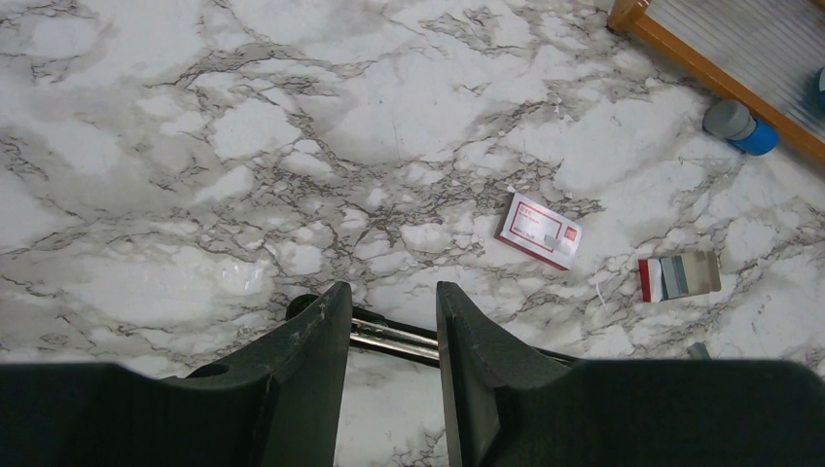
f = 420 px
Between the pink-red staple box and the metal rail, the one that lies farther from the camera is the pink-red staple box.
Measured from the camera, the opened box sleeve is 14.8 inches away.
As the crow flies, the metal rail at pixel (395,336) to the opened box sleeve at pixel (678,275) is 10.6 inches.
